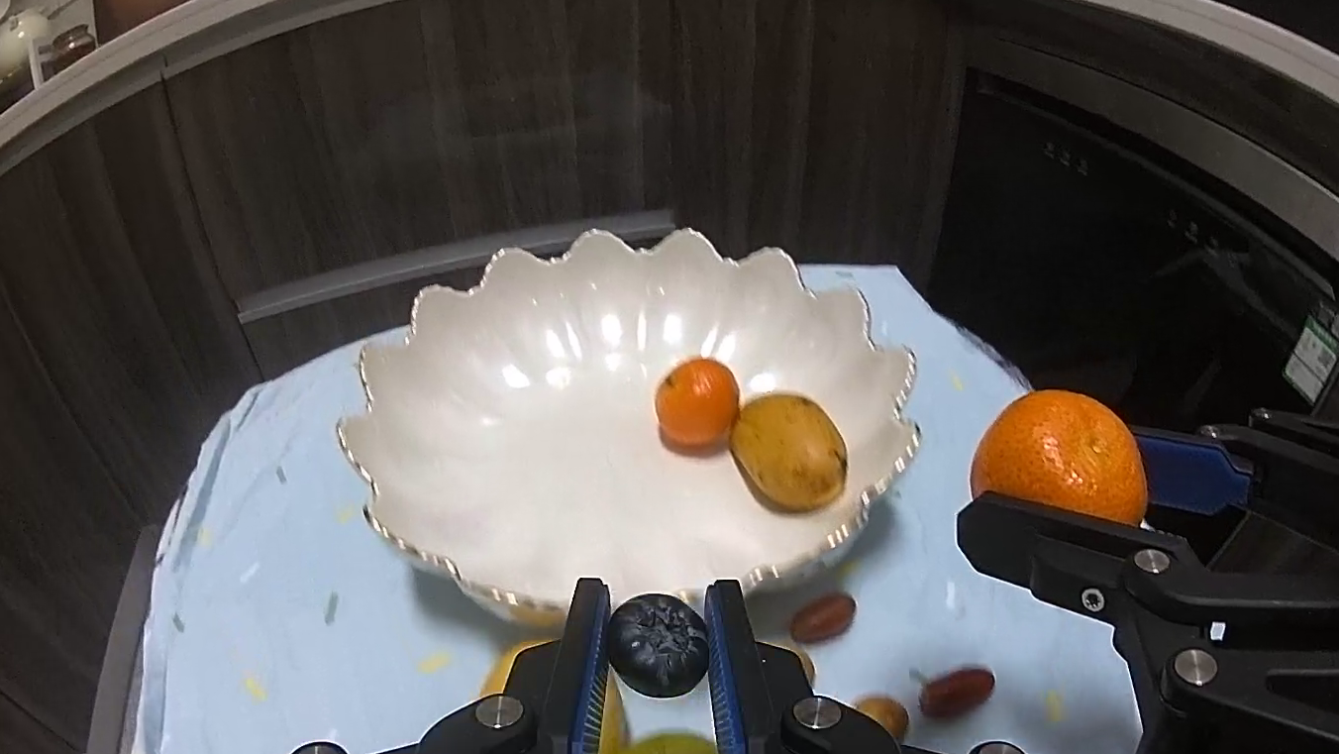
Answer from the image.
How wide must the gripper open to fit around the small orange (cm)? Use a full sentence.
The width of the small orange is 4.3 cm.
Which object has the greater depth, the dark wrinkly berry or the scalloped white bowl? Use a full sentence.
Measured from the camera, the farther of the dark wrinkly berry and the scalloped white bowl is the scalloped white bowl.
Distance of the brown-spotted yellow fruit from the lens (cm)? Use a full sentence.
Measured from the camera, the brown-spotted yellow fruit is 27.8 cm away.
